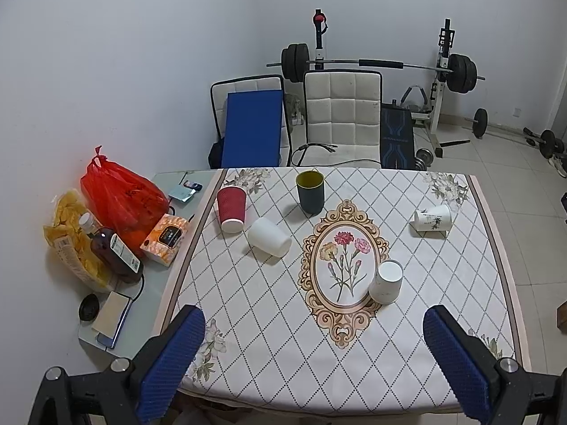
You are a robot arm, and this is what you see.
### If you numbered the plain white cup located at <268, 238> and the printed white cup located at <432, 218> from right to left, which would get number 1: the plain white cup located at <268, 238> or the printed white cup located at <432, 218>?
The printed white cup

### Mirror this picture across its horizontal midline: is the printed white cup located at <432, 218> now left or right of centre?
Right

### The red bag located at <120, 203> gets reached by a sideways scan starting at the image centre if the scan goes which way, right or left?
Left

